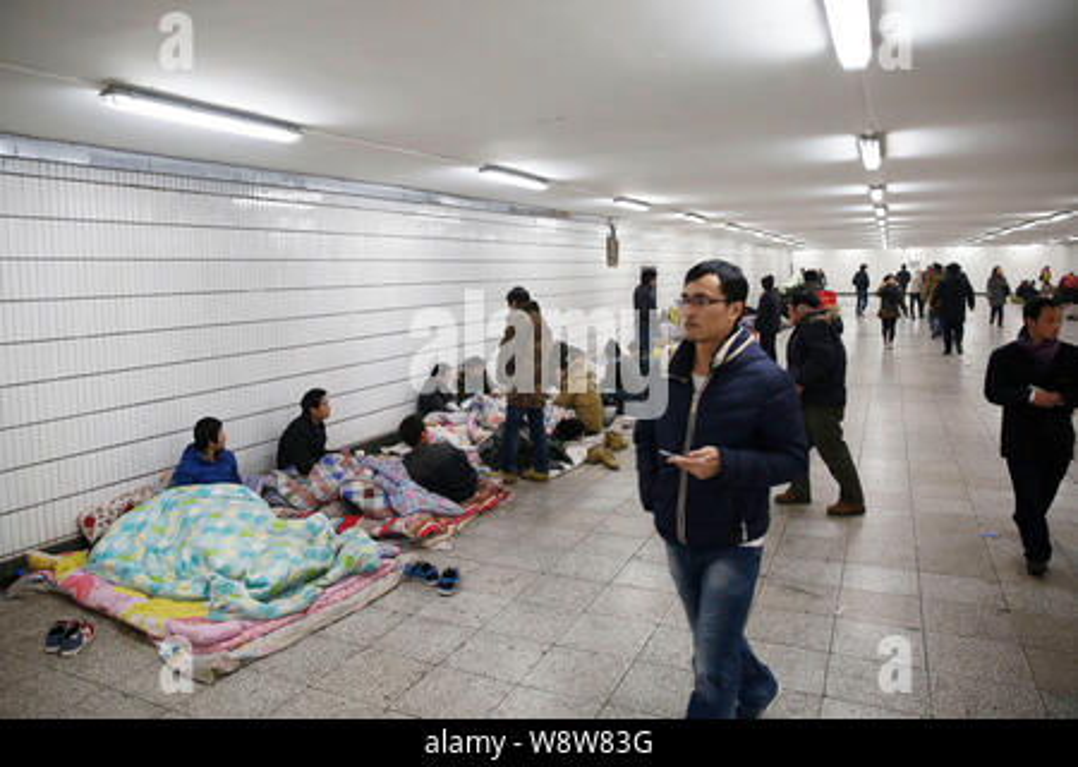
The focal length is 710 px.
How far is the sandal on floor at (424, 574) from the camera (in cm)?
503.7
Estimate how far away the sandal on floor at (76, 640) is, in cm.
417.6
